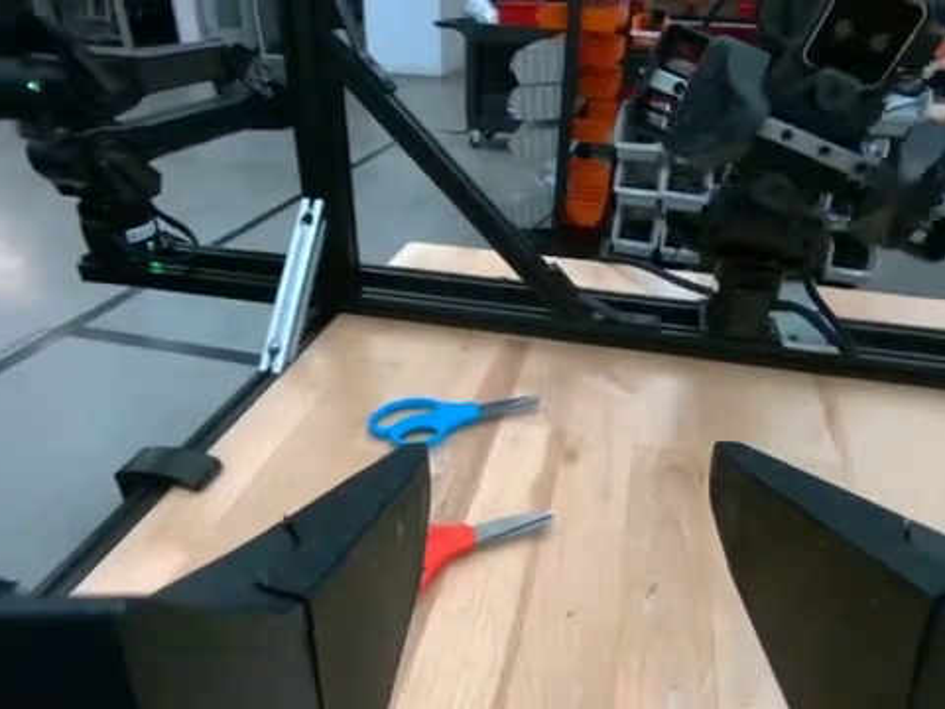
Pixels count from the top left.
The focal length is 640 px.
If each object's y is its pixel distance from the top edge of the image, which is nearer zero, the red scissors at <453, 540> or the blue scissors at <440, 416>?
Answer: The blue scissors.
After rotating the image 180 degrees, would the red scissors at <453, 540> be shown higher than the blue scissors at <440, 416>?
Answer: Yes.
